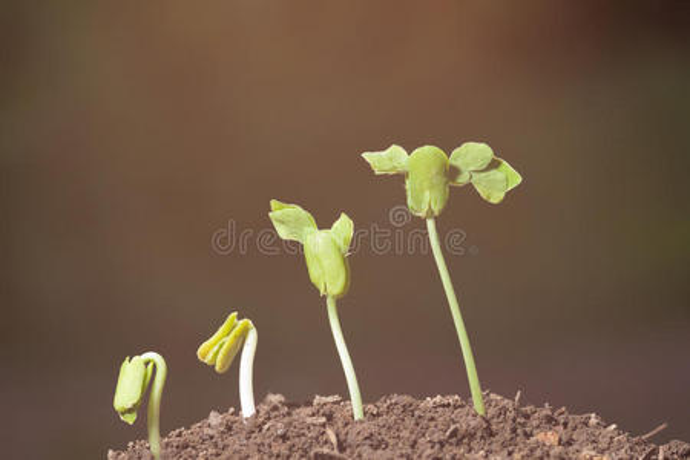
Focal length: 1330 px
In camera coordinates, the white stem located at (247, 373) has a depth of 27 cm.
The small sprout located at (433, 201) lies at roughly 27 cm from the camera.
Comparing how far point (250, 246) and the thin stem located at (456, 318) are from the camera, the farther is point (250, 246).
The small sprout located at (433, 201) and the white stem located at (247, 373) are 5 cm apart.
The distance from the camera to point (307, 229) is 27 cm.
